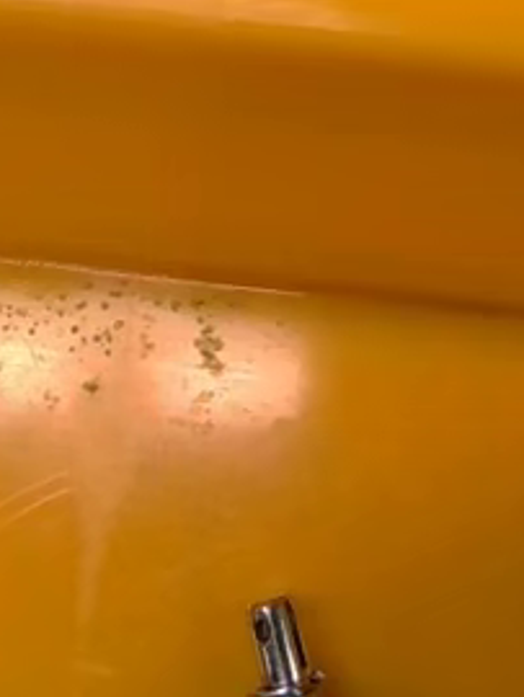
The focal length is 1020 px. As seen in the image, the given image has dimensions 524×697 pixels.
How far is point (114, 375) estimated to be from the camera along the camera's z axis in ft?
0.435

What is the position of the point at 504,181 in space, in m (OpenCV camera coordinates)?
(0.021, -0.014, 0.085)

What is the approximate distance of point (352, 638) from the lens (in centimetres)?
12.5

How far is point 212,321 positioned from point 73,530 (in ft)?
0.103

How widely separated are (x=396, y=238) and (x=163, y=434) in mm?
43

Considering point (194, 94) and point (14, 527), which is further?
point (14, 527)

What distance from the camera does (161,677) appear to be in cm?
12.7

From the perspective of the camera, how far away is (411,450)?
0.127 m

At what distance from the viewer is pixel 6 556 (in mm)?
131

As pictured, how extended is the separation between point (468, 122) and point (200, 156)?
0.026 metres

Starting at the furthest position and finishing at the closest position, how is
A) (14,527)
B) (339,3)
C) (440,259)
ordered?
(14,527) → (440,259) → (339,3)

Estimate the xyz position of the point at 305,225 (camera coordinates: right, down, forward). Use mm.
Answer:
(5, -13, 105)

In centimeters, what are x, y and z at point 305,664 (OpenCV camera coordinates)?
(0.5, 3.7, 12.2)

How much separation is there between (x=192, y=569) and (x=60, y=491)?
0.019m

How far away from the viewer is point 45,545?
0.130 m

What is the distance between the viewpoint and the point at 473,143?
7.8 centimetres

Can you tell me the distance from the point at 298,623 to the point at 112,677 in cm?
2.4

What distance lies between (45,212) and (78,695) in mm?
59

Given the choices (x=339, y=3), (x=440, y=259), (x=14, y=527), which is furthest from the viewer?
(x=14, y=527)

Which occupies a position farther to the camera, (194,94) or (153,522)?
(153,522)

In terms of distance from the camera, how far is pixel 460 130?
0.248 ft

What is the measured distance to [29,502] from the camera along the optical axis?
0.131 metres

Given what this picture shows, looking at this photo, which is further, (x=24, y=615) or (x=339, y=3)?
(x=24, y=615)
